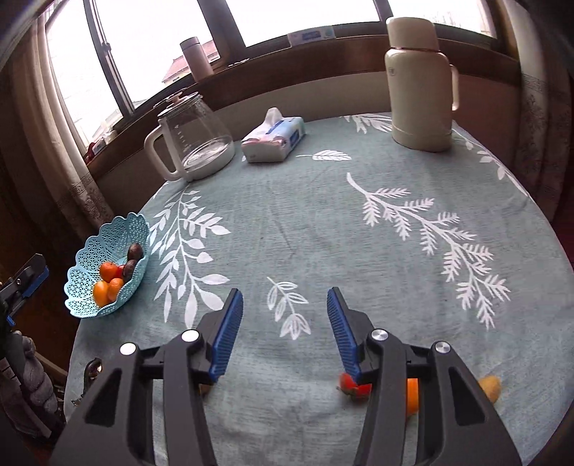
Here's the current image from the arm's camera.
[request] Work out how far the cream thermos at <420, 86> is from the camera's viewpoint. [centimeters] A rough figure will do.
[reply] Maybe 24 centimeters.
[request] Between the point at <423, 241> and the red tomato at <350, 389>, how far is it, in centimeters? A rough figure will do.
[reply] Straight line: 16 centimeters.
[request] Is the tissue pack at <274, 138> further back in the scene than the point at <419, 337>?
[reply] yes
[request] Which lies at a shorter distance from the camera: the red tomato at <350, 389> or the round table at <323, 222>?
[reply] The red tomato is closer to the camera.
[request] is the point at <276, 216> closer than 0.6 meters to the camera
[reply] yes
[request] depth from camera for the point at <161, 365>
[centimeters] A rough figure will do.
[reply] Around 6 centimeters.
